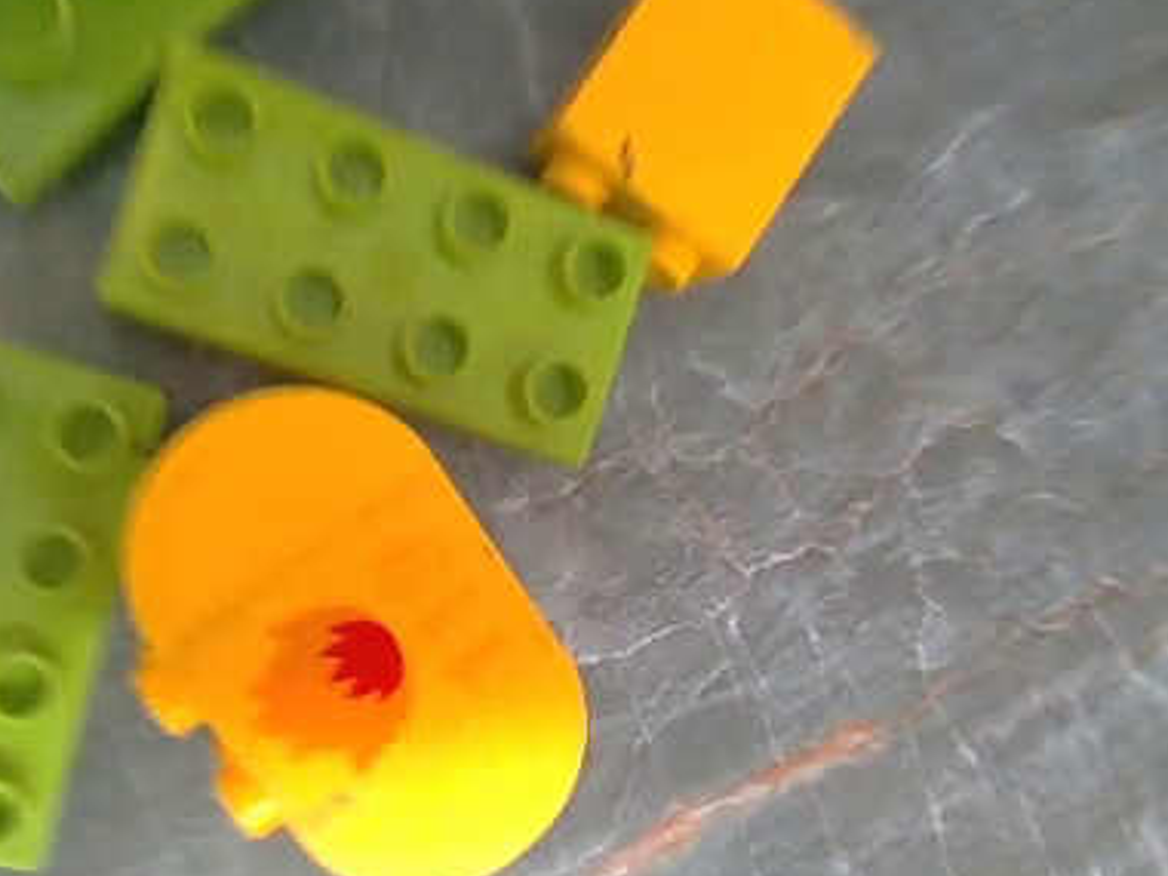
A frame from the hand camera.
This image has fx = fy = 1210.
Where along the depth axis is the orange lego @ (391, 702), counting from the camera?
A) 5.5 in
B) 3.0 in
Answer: A)
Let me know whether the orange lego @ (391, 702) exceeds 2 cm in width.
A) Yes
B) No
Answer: A)
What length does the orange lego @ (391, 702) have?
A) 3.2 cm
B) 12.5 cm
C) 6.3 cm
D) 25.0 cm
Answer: C)
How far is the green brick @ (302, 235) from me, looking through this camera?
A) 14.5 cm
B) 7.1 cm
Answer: A)
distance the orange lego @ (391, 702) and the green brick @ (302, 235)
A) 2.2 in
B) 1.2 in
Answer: A)
